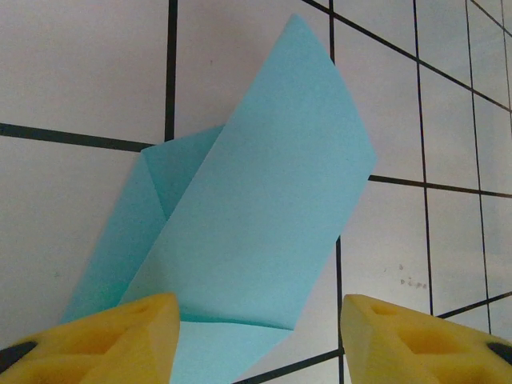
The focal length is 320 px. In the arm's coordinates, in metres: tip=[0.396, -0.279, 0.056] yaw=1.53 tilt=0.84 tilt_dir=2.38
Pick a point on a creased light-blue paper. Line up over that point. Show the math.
Creased light-blue paper: at (212, 248)
Where the gripper would land: (204, 292)
Gap right in the picture ≈ 0.000 m
Gap up in the picture ≈ 0.017 m
Picture right, in the arm's axes = (cos(yaw), sin(yaw)) = (cos(1.53), sin(1.53)) = (0.041, 0.999)
Picture up, in the arm's axes = (-sin(yaw), cos(yaw)) = (-0.999, 0.041)
Move = gap right * picture right + gap up * picture up = 0.000 * (0.041, 0.999) + 0.017 * (-0.999, 0.041) = (-0.017, 0.001) m
New position = tip + move = (0.396, -0.279) + (-0.017, 0.001) = (0.379, -0.278) m
Distance to move = sqrt((-0.017)^2 + 0.001^2) = 0.017 m
Lined up before the move (within 0.02 m)? 0.017 < 0.02, so yes
